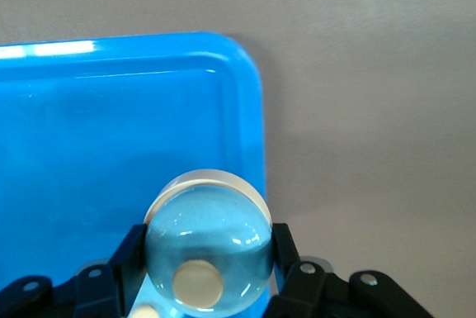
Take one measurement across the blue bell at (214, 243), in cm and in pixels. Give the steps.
Real size ≈ 5.5 cm
Endpoints: (144, 243), (272, 243)
Size in pixels = 272 - 144 = 128 px
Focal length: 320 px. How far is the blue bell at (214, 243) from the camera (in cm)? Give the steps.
Distance from the camera = focal length × real size / size in pixels = 320 × 5.5 / 128 = 13.8 cm
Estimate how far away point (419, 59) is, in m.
0.224
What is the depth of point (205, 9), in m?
0.219
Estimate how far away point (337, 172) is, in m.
0.244
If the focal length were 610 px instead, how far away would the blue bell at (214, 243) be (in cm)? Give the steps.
Distance from the camera = focal length × real size / size in pixels = 610 × 5.5 / 128 = 26.2 cm
